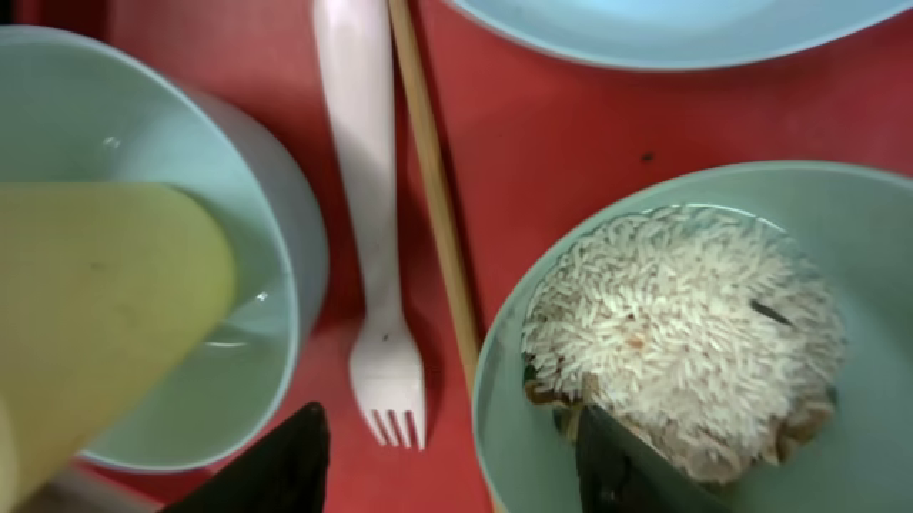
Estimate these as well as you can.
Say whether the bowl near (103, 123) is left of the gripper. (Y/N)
Y
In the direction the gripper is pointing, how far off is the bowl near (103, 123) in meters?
The bowl near (103, 123) is 0.073 m ahead.
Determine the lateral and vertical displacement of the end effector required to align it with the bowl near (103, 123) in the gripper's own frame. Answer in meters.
The gripper should go 0.108 m left and 0.050 m up.
